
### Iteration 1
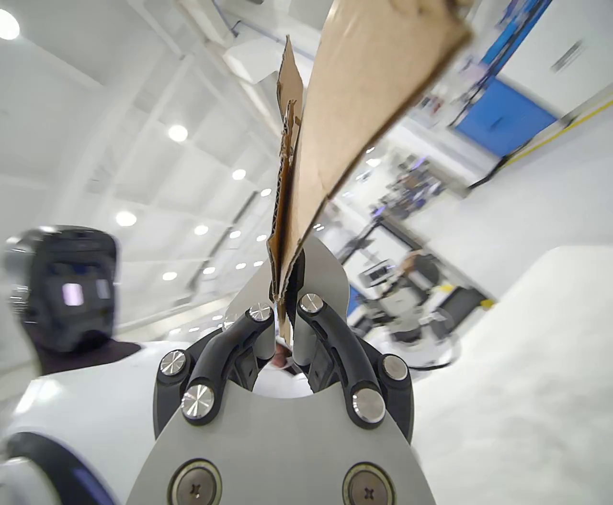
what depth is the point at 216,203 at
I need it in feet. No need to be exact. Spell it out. seventeen feet
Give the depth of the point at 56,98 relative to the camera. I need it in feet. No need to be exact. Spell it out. seven feet
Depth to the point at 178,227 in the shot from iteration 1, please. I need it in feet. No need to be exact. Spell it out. sixteen feet

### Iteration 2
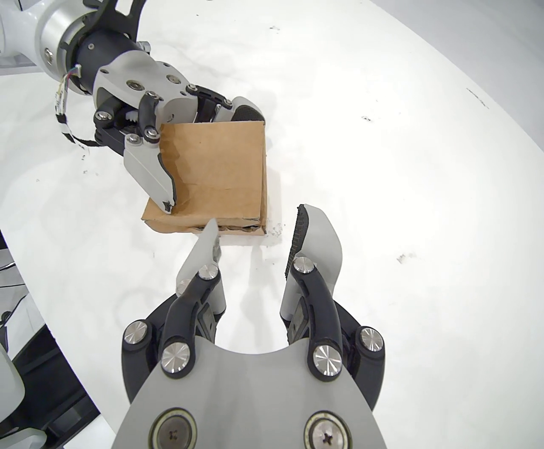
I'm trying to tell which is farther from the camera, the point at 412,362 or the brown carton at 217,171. the point at 412,362
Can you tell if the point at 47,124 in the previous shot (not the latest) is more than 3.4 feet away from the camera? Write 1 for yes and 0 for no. 1
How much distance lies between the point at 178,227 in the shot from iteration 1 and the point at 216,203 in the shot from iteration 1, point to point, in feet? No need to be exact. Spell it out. three feet

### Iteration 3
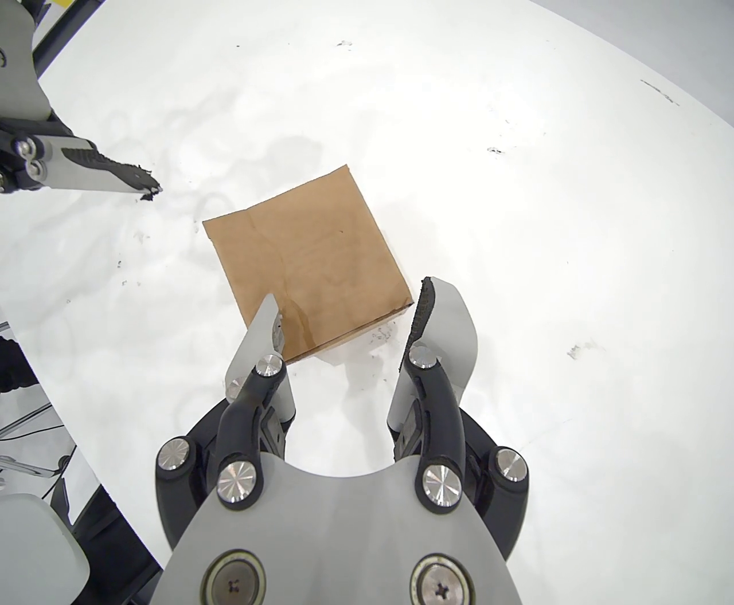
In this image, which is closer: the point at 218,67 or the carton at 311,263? the carton at 311,263
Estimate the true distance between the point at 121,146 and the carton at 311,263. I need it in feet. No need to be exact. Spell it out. one foot
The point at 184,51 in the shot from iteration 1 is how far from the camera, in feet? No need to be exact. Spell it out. ten feet

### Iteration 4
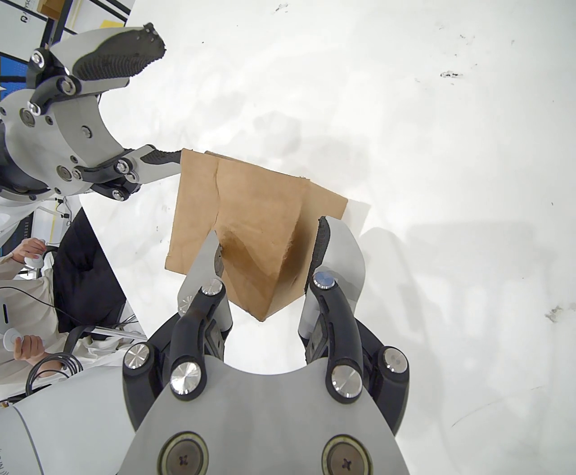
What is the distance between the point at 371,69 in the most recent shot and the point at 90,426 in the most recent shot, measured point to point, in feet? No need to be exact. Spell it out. two feet

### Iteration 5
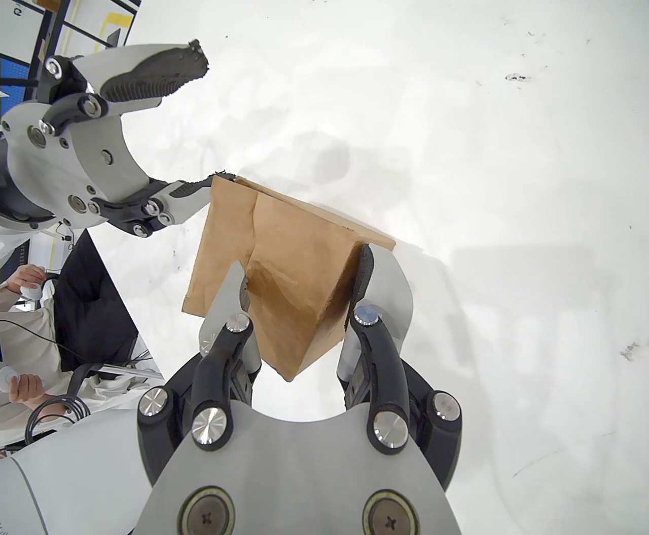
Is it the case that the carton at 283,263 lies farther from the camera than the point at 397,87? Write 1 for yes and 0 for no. 0
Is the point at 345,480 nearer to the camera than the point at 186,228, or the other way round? the point at 345,480
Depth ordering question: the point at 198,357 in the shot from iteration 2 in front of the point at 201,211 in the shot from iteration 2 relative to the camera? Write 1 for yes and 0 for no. 1
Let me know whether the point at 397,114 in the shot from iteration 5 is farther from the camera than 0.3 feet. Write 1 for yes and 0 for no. 1
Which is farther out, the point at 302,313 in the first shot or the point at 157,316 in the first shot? the point at 157,316 in the first shot
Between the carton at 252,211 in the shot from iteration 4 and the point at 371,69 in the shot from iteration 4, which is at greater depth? the point at 371,69 in the shot from iteration 4
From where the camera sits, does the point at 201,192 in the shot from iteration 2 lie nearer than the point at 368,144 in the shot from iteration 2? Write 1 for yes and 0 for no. 1
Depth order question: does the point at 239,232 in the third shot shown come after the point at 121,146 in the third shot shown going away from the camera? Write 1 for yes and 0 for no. 0
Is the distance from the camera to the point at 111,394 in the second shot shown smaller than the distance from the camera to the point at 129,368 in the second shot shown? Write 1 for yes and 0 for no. 0
